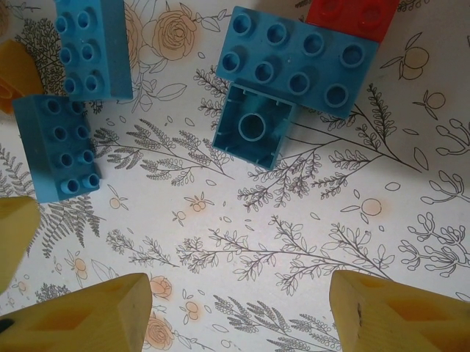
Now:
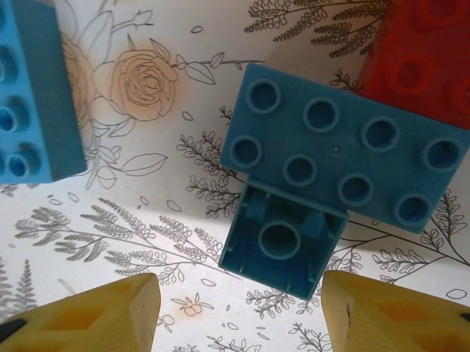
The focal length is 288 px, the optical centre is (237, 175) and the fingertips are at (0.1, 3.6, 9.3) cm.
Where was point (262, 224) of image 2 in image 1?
[241, 115]
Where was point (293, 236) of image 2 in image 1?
[261, 123]
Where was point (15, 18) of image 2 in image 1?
out of view
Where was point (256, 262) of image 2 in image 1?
[237, 145]
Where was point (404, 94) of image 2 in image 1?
[327, 17]
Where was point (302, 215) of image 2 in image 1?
[268, 109]
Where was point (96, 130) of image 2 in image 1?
[141, 69]
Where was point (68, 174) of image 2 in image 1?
[121, 97]
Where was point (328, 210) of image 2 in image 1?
[282, 99]
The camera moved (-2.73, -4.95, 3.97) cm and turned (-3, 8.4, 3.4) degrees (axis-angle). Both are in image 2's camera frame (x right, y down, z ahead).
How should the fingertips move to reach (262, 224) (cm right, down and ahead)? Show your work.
Same point in image 1: (241, 115)
Lens distortion: small
Without the rotation = (241, 115) rotated by (3, -8.4, -3.4) degrees = (194, 100)
Shift in y = 100 - 224 = -124 px
Pixels from centre = 100 - 175 = -75 px
Depth = (focal length · move down - pixels from centre · move ahead) / shift = (288 · (-4.95) - (-75) · 3.97) / (-124) = (-1425.6 - (-297.75)) / (-124) = -1127.85 / (-124) = 9.1 cm
Right of the camera = (x - centre x) · depth / focal length = (262 - 237) · 9.1 / 288 = 0.8 cm
Down from the camera = (y - centre y) · depth / focal length = (224 - 175) · 9.1 / 288 = 1.5 cm
From the fingertips = (right, down, depth) - fingertips = (0.8, 1.5, 9.1) - (0.1, 3.6, 9.3) = (0.7, -2.1, -0.2) cm
Between the fingers? no
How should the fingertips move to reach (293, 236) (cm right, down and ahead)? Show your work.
Same point in image 1: (261, 123)
Lens distortion: small
Without the rotation = (261, 123) rotated by (3, -8.4, -3.4) degrees = (215, 107)
Shift in y = 107 - 236 = -129 px
Pixels from centre = 107 - 175 = -68 px
Depth = (focal length · move down - pixels from centre · move ahead) / shift = (288 · (-4.95) - (-68) · 3.97) / (-129) = (-1425.6 - (-269.96)) / (-129) = -1155.64 / (-129) = 9.0 cm
Right of the camera = (x - centre x) · depth / focal length = (293 - 237) · 9.0 / 288 = 1.8 cm
Down from the camera = (y - centre y) · depth / focal length = (236 - 175) · 9.0 / 288 = 1.9 cm
From the fingertips = (right, down, depth) - fingertips = (1.8, 1.9, 9.0) - (0.1, 3.6, 9.3) = (1.7, -1.7, -0.3) cm
Between the fingers? maybe
